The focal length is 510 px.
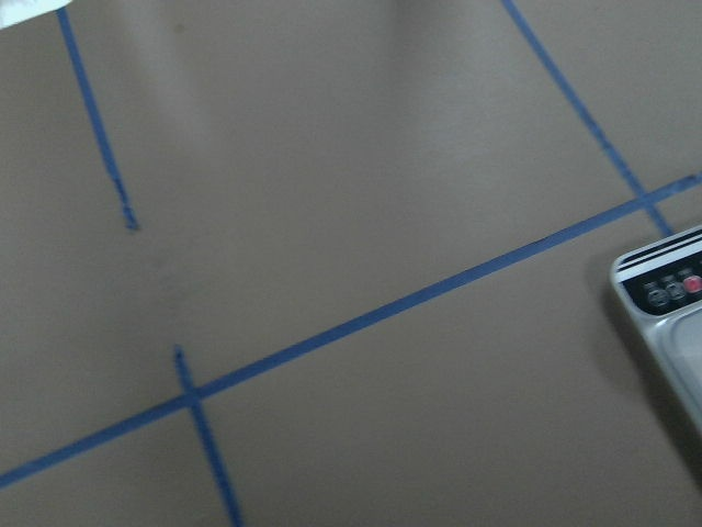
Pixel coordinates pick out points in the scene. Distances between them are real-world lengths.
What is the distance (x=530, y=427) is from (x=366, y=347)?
0.133 m

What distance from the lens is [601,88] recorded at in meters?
0.453

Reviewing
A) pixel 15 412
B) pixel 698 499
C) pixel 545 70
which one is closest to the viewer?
pixel 698 499

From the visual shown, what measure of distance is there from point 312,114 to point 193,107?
107 mm

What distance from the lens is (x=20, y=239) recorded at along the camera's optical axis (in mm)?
426

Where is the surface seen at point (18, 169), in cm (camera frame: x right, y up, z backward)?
(-29.1, 8.5, -44.4)

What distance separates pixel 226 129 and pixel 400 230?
0.179m

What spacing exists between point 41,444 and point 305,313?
219 mm

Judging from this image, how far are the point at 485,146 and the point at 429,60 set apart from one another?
0.098 m

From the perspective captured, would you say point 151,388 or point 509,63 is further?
point 509,63

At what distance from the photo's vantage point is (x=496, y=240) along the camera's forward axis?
41.5cm

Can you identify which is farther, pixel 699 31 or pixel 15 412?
pixel 699 31

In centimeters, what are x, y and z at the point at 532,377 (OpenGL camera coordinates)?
(13.6, -8.3, -38.3)

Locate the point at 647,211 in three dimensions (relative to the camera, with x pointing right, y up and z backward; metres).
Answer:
(0.243, 0.045, -0.418)

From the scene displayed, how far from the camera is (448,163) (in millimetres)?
436

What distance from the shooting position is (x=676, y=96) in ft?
1.475

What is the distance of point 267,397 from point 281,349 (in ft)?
0.123

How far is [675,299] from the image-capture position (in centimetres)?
37.4

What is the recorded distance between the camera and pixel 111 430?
380 mm

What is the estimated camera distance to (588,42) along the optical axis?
0.467 m

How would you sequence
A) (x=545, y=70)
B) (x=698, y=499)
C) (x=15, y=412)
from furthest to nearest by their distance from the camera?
(x=545, y=70) → (x=15, y=412) → (x=698, y=499)

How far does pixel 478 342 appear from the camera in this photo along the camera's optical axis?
0.392 meters
